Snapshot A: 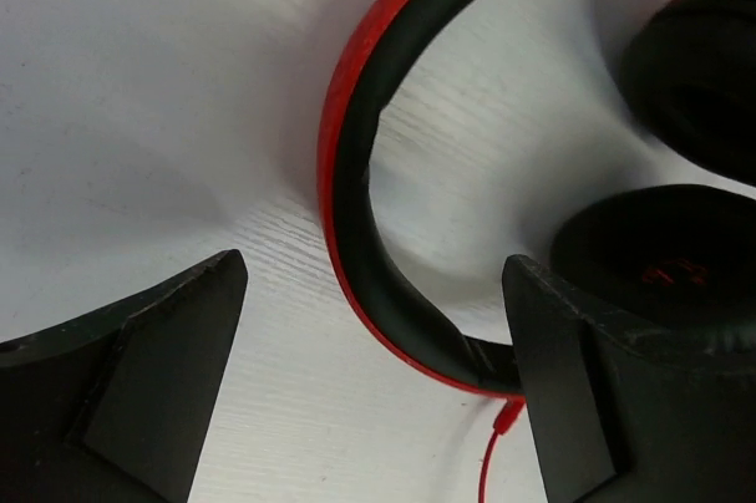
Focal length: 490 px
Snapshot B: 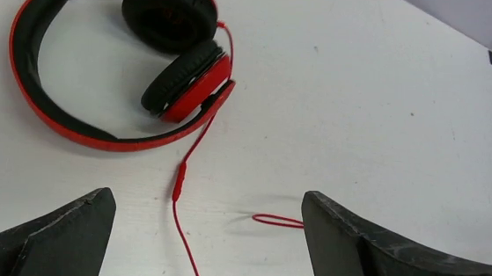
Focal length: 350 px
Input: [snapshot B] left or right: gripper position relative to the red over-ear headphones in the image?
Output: right
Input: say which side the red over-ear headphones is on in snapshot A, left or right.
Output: right
